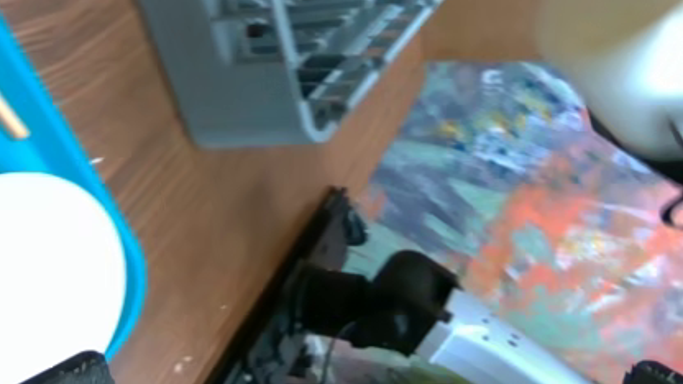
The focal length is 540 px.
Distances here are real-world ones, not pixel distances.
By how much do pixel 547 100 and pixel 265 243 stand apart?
639 millimetres

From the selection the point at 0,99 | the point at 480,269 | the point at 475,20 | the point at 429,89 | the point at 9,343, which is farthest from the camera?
the point at 480,269

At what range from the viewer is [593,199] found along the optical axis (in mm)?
1006

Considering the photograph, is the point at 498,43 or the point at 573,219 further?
the point at 573,219

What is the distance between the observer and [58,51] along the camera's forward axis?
1.042ft

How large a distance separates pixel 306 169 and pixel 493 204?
2.054 ft

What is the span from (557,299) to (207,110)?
1008mm

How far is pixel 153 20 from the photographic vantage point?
14.48 inches

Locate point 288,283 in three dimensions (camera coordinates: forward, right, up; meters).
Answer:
(0.526, -0.052, -0.089)

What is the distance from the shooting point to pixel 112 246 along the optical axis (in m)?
0.305

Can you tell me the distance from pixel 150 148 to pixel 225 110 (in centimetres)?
5.9

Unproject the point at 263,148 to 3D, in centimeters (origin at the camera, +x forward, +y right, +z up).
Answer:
(51.2, -7.3, 4.1)

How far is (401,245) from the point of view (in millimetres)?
1273

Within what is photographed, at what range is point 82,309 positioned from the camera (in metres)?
0.297

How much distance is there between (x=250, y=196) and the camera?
0.497 meters

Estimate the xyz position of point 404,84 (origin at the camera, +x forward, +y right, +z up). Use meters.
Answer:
(0.857, 0.103, 0.173)

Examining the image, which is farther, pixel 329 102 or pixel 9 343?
pixel 329 102

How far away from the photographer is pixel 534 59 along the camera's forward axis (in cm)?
84.7

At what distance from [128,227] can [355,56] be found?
26.4 cm

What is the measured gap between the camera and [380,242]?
1.291 metres

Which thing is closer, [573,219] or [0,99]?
[0,99]

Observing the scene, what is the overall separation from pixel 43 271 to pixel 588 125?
0.895 m

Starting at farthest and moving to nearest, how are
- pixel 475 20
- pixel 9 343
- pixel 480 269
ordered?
pixel 480 269 > pixel 475 20 > pixel 9 343
